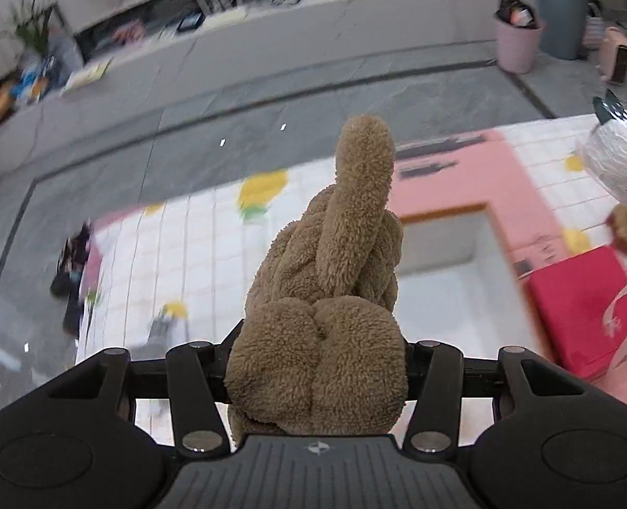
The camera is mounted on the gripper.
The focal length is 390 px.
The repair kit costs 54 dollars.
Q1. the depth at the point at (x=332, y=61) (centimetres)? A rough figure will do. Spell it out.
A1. one hundred fifty-six centimetres

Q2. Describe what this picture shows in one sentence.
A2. A black gripper holds a fuzzy brown plush object above a white box with an orange-brown rim, which sits on a white checked cloth with pink and yellow patches.

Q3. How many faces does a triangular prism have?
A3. Five faces

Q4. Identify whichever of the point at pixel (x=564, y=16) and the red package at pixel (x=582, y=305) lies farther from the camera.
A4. the point at pixel (x=564, y=16)

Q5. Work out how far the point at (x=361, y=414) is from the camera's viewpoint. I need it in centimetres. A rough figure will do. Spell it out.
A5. nine centimetres

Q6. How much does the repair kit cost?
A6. The repair kit costs 54 dollars.

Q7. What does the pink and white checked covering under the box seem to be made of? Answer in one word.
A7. Fabric

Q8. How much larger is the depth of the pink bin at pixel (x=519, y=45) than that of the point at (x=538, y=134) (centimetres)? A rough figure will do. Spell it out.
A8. sixty-three centimetres

